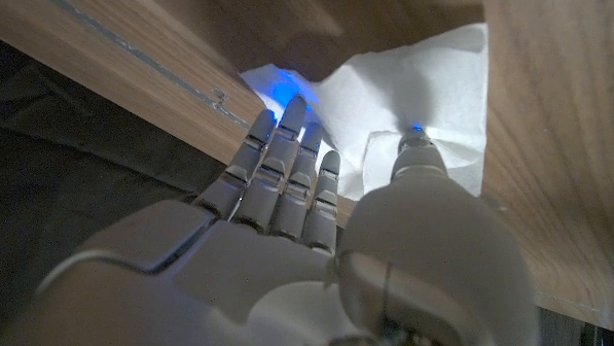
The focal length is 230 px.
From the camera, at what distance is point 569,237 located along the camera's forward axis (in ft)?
0.557

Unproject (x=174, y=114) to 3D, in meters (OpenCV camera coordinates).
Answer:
(-0.139, -0.056, 0.238)

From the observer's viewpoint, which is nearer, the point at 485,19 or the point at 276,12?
the point at 485,19

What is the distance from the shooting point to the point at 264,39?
0.346 ft

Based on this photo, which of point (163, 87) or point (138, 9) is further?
point (163, 87)

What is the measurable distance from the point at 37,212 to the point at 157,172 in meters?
0.167

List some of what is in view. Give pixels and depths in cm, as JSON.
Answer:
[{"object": "paper", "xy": [421, 101], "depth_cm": 10.1}]

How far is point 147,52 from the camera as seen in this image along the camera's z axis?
0.149 m

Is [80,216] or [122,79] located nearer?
[122,79]

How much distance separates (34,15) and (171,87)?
3.74 inches

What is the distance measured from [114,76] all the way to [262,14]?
0.189m

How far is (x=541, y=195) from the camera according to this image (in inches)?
5.34

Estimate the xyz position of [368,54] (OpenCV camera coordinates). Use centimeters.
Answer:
(2.5, -4.4, 9.4)

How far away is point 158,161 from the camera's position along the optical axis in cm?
42.7

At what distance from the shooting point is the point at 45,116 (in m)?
0.352

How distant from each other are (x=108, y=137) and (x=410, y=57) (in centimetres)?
48.8

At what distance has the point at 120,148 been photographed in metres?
0.399

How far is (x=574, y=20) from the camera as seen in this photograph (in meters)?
0.063
